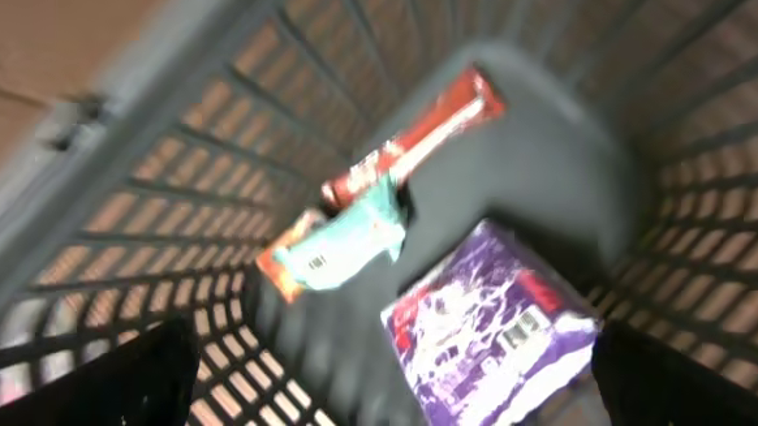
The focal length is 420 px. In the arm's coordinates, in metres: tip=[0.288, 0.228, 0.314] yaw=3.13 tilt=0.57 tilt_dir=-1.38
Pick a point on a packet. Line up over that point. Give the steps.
Packet: at (391, 159)
Spot straight below the gripper: (430, 264)
Gap right in the picture: about -0.033 m
Gap up in the picture: about 0.089 m
Picture right, in the arm's axes = (cos(yaw), sin(yaw)) = (cos(3.13), sin(3.13)) = (-1.000, 0.012)
Picture up, in the arm's axes = (-sin(yaw), cos(yaw)) = (-0.012, -1.000)
Move = gap right * picture right + gap up * picture up = -0.033 * (-1.000, 0.012) + 0.089 * (-0.012, -1.000) = (0.032, -0.089) m
Goal = tip + move = (0.288, 0.228) + (0.032, -0.089) = (0.320, 0.139) m
Distance to move = sqrt(0.032^2 + (-0.089)^2) = 0.095 m
Already lined up (within 0.02 m)? 0.095 >= 0.02, so no
